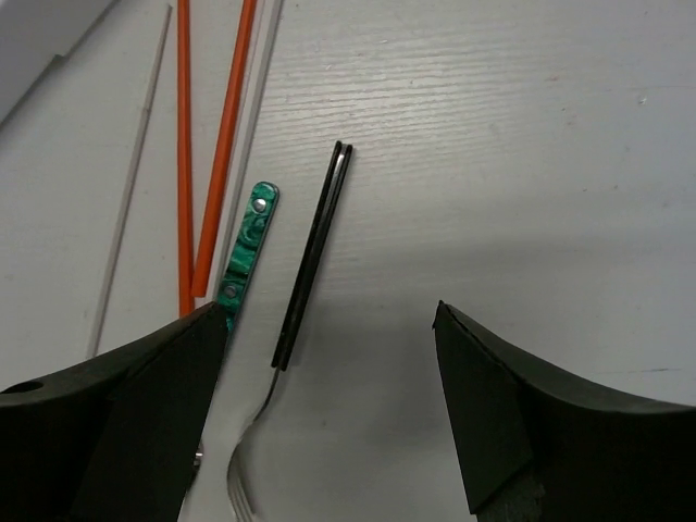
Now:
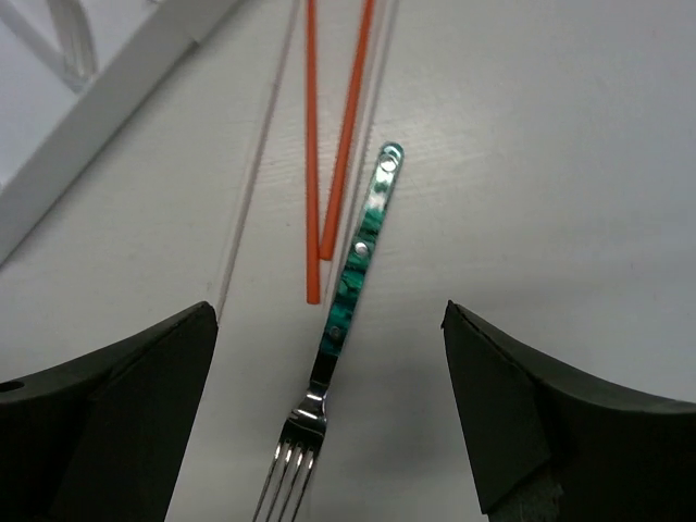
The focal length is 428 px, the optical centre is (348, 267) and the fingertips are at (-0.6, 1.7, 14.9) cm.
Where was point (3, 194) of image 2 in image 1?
out of view
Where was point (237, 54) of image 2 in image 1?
[107, 71]
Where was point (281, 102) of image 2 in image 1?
[153, 130]
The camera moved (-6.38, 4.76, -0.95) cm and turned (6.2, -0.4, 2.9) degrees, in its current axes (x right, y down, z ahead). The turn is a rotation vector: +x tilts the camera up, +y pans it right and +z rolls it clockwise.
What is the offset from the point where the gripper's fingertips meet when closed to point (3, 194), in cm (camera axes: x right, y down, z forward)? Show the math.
In image 1: out of view, so can't triangulate
Depth ≈ 21.2 cm
Right of the camera ≈ -17.4 cm
Down from the camera ≈ -3.7 cm
Offset = (right, down, depth) - fingertips = (-17.4, -3.7, 21.2) - (-0.6, 1.7, 14.9) = (-16.8, -5.4, 6.3) cm
Between the fingers? no
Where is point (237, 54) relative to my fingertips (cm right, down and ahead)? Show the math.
In image 1: (107, 71)
Lens distortion: small
Corrected for the turn = (107, 71) rotated by (-6.2, 0.4, -2.9) degrees = (112, 137)
Disparity in x = 112 - 237 = -125 px
Pixels from centre = 112 - 348 = -236 px
Depth = (focal length · move right - pixels from centre · move ahead) / disparity = (428 · (-6.38) - (-236) · (-0.95)) / (-125) = (-2730.64 - 224.2) / (-125) = -2954.84 / (-125) = 23.6 cm
Right of the camera ≈ -6.2 cm
Down from the camera ≈ -11.9 cm
Offset = (right, down, depth) - fingertips = (-6.2, -11.9, 23.6) - (-0.6, 1.7, 14.9) = (-5.6, -13.6, 8.7) cm
Between the fingers? no
